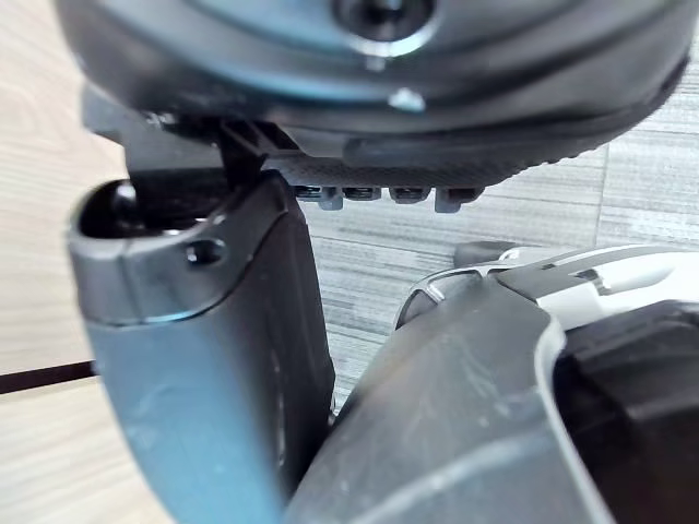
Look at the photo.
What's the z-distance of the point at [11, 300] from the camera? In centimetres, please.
approximately 29.4 cm
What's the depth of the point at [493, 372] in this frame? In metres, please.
approximately 0.064 m
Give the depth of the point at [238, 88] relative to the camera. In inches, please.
approximately 1.7 in
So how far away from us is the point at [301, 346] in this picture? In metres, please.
approximately 0.061 m
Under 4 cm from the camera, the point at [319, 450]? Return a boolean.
false
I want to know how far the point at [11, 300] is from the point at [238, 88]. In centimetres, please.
approximately 39.5 cm
